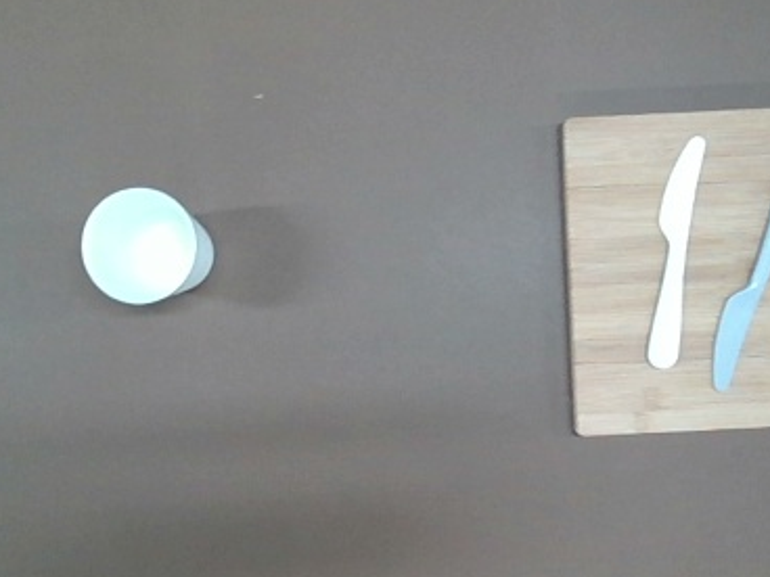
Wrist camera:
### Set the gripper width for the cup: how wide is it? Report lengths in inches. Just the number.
3.1

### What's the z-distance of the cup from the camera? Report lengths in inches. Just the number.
22.2

